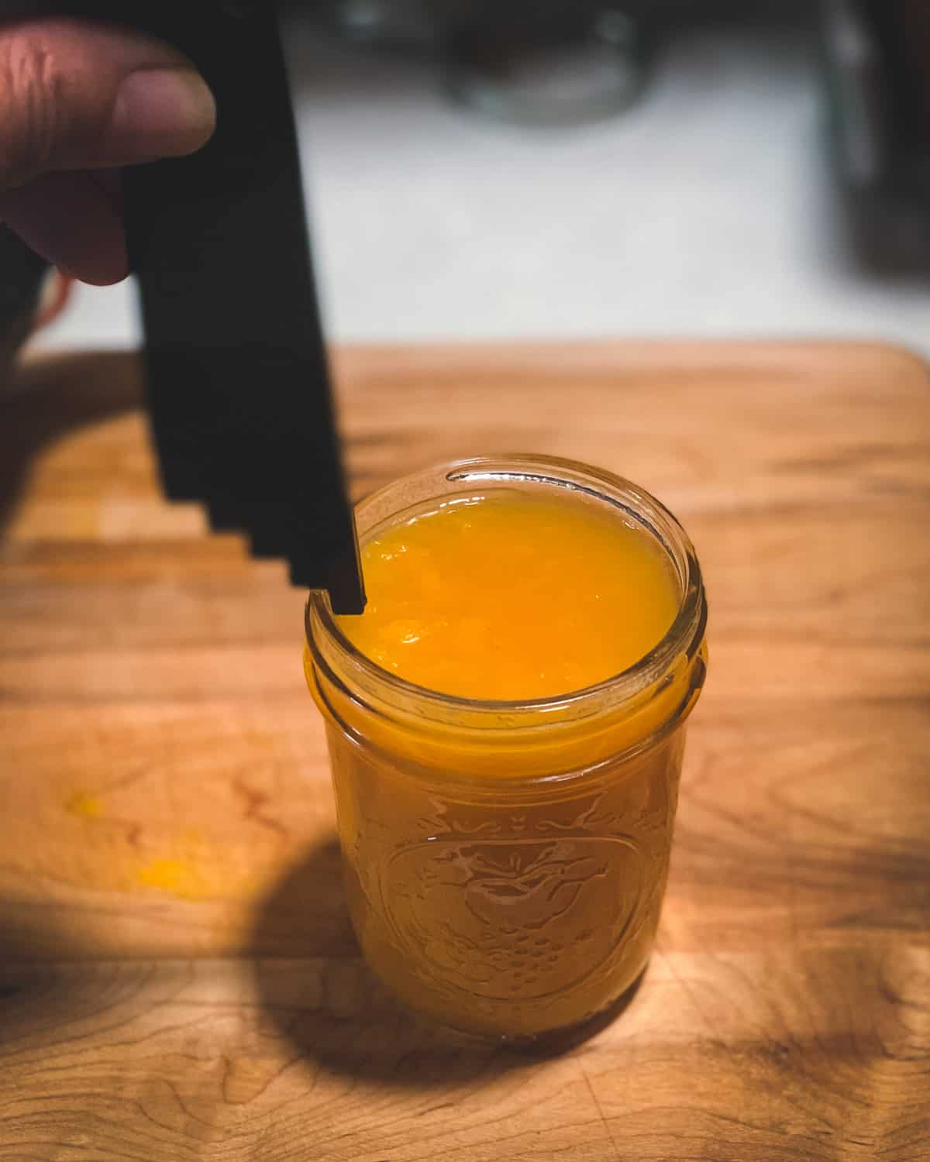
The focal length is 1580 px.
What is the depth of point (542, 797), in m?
0.28
